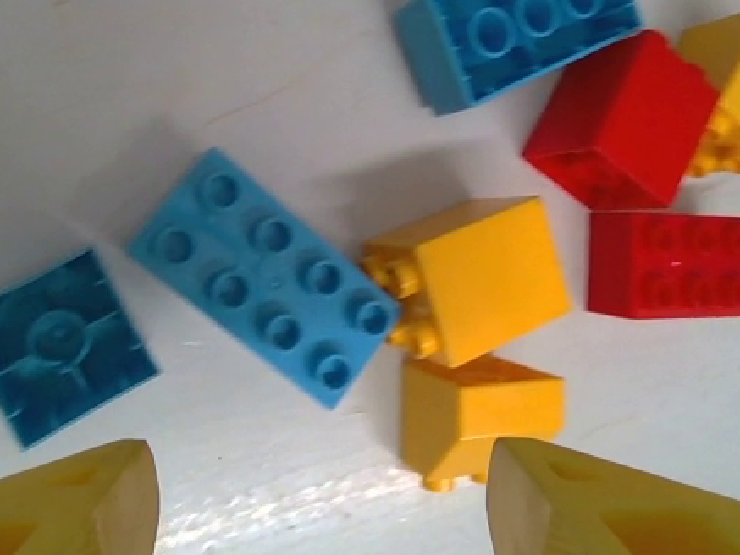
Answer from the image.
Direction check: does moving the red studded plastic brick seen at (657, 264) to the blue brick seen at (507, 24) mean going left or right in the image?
Left.
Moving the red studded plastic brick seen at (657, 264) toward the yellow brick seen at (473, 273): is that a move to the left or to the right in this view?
Left.
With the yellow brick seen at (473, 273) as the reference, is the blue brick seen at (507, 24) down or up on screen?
Up.
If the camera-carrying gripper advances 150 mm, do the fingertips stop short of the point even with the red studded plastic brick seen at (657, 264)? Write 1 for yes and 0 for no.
0
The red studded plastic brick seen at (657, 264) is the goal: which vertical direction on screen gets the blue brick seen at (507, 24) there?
Down.
